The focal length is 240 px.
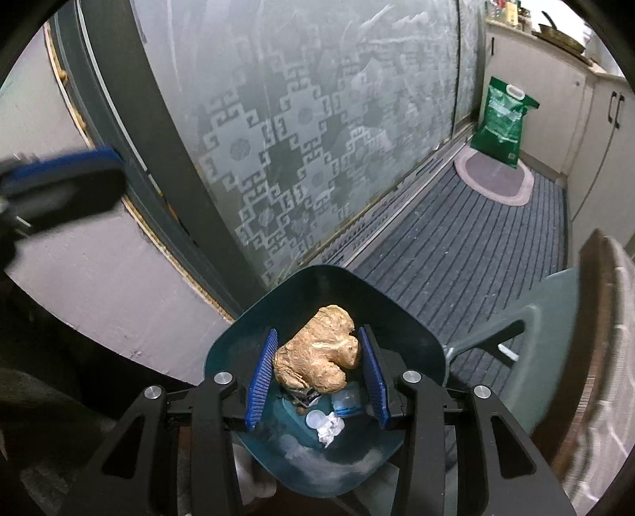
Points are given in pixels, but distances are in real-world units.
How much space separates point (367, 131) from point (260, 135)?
23.6cm

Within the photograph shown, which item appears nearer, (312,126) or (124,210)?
(124,210)

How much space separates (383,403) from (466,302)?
1.922ft

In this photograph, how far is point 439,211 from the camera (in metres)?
0.717

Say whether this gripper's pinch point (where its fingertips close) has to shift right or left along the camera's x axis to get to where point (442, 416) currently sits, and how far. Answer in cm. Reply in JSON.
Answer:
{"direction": "right", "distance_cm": 3.6}

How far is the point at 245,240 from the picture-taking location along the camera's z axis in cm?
34.8

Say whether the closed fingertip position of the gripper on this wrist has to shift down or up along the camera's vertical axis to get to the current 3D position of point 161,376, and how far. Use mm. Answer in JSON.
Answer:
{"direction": "down", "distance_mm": 129}

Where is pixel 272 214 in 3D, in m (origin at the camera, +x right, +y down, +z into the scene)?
(-0.069, -0.080, 0.361)

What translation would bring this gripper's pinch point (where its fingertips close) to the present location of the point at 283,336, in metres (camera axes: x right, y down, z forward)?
(-0.053, 0.070, 0.236)

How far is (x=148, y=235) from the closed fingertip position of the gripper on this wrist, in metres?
0.192

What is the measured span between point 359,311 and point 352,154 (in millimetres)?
282

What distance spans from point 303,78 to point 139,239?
278 millimetres

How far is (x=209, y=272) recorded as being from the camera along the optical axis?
0.306 m

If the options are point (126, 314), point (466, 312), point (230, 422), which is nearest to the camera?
point (230, 422)

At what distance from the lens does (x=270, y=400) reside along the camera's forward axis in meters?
0.443

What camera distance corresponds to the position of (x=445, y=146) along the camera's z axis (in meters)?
0.747

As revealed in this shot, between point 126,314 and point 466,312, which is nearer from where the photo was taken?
point 126,314

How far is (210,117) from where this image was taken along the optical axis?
207 millimetres

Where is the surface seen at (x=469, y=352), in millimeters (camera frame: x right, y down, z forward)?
(353, 196, 459)

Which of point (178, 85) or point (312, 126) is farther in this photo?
point (312, 126)

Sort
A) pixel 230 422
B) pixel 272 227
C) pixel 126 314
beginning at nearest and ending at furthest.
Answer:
1. pixel 230 422
2. pixel 126 314
3. pixel 272 227

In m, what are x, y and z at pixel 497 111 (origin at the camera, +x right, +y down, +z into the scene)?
(0.842, -0.730, 0.723)

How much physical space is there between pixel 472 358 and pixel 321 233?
1.461 ft

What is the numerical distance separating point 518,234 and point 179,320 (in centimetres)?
94.9

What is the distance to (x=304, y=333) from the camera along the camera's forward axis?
0.354 ft

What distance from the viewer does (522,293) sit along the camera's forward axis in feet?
1.657

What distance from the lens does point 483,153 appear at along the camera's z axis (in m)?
0.892
